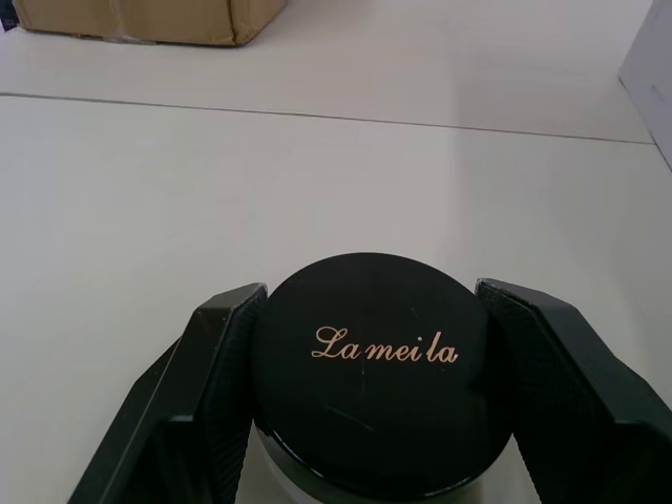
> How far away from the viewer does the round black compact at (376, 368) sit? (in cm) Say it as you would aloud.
seven centimetres
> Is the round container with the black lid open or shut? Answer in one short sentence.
It is shut.
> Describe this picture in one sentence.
A black gripper holds or straddles a round container with a glossy black lid reading "La meila" above a pale surface, with part of a cardboard box in the background.
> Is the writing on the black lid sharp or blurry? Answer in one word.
Sharp
